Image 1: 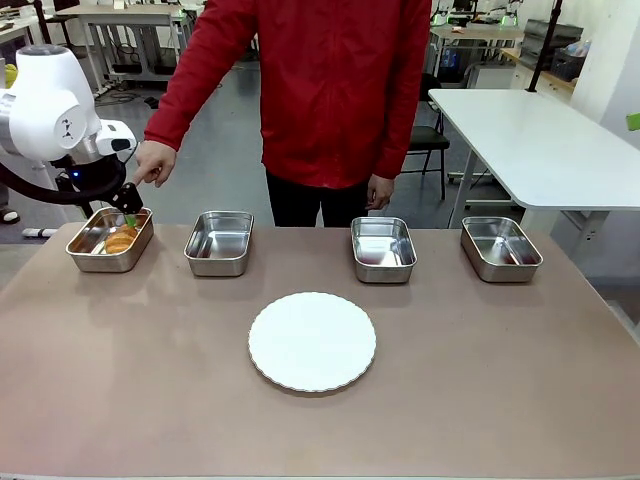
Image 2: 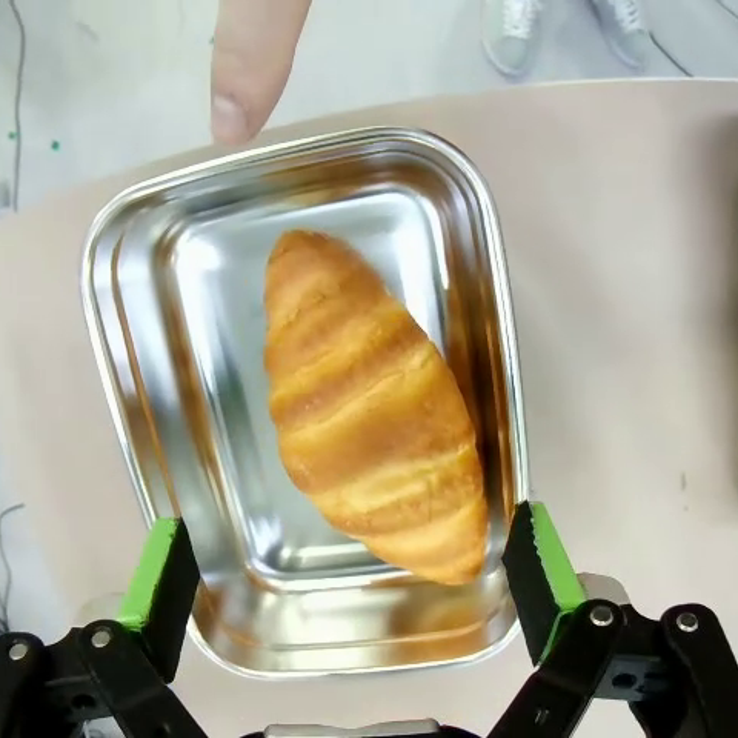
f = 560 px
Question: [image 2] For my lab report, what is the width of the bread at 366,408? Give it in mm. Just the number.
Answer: 63

